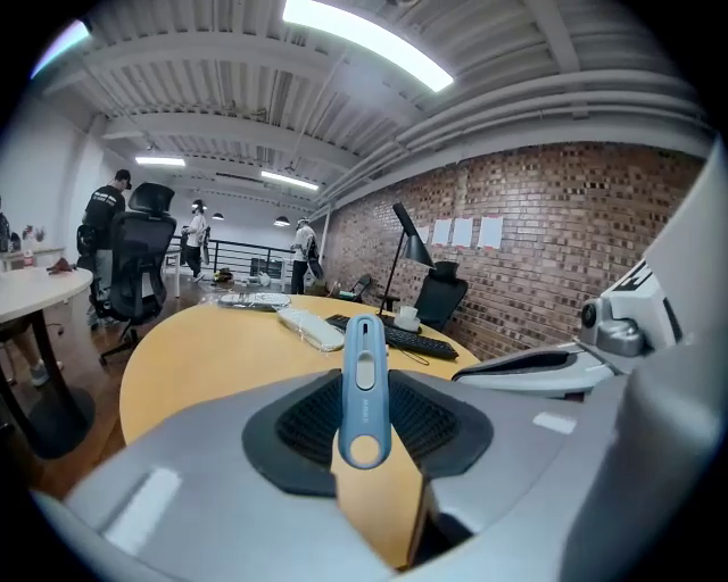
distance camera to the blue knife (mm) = 98
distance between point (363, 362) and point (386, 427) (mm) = 43
